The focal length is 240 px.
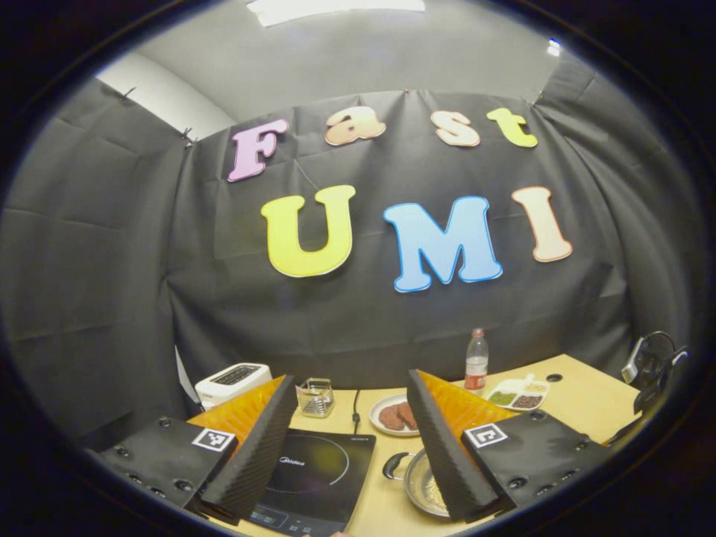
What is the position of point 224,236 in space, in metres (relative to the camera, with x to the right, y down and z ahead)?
(-0.536, -0.148, 0.843)

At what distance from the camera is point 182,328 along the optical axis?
0.791m

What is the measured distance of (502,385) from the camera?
52.8cm

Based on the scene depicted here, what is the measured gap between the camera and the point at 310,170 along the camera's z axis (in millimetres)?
859

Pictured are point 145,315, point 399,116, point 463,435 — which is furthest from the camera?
point 399,116

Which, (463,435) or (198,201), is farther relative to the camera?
(198,201)

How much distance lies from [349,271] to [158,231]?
2.946 ft

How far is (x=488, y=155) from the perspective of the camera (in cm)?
76.8

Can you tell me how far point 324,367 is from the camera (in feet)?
2.484

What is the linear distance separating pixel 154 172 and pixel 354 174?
3.294 feet

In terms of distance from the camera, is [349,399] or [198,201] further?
[198,201]

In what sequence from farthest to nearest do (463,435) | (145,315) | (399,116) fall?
1. (399,116)
2. (145,315)
3. (463,435)

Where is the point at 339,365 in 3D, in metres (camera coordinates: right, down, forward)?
(-0.059, 0.378, 0.751)

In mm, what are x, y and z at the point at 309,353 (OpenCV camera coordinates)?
(-167, 334, 766)

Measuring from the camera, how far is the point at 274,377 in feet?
2.540

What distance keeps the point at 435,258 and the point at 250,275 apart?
2.139 feet

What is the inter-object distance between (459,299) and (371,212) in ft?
1.439

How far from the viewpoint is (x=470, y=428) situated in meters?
0.070

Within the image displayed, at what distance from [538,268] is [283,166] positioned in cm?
109.0

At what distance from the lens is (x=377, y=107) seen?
89.5cm

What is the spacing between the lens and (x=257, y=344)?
785 millimetres

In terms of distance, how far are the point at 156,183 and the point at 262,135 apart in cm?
60.8

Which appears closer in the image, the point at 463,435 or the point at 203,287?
the point at 463,435
